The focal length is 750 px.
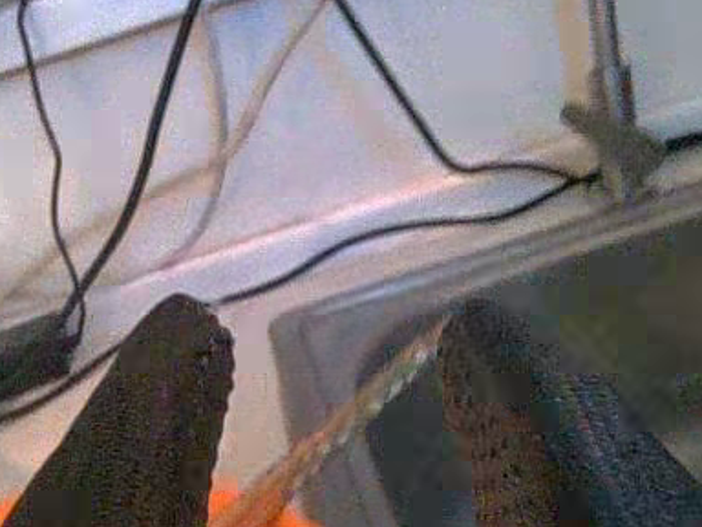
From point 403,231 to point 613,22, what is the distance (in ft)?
0.63

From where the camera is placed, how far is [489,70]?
0.54 metres

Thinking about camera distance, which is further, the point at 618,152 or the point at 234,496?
the point at 618,152

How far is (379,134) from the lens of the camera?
545 mm

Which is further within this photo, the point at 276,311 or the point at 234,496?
the point at 276,311

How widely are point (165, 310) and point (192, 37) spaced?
42.0cm

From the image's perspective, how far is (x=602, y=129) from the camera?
1.564 ft

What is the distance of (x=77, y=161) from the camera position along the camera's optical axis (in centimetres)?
50.1

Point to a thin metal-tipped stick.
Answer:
[313, 440]

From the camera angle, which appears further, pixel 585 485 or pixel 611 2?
pixel 611 2

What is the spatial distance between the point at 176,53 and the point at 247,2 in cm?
8.2

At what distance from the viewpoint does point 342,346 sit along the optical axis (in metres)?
0.44

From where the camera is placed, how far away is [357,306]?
0.48 meters

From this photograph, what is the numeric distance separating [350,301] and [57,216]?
0.710 ft

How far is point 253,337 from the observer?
1.578ft

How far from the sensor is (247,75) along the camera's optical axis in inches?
19.76

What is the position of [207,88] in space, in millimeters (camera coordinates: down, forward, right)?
(-117, 495, -97)

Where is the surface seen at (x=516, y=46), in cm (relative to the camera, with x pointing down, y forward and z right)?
(-15.3, 54.1, 11.6)
